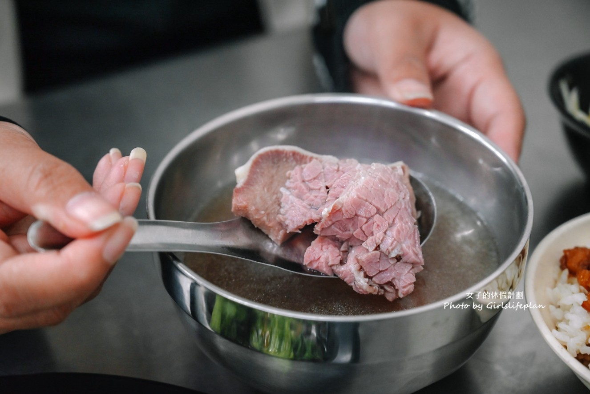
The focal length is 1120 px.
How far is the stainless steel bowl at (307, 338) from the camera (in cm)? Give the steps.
Endpoints: (147, 213), (532, 213)
True span ~ 14.6 cm
Span in the image = 532 - 147 = 385 px
Distance = focal length * true span / span in the image = 1120 * 14.6 / 385 = 42.5 cm
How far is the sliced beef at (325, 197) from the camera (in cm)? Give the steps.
Endpoints: (231, 208), (416, 208)
True span ~ 6.9 cm
Span in the image = 416 - 231 = 185 px
Distance = focal length * true span / span in the image = 1120 * 6.9 / 185 = 41.8 cm
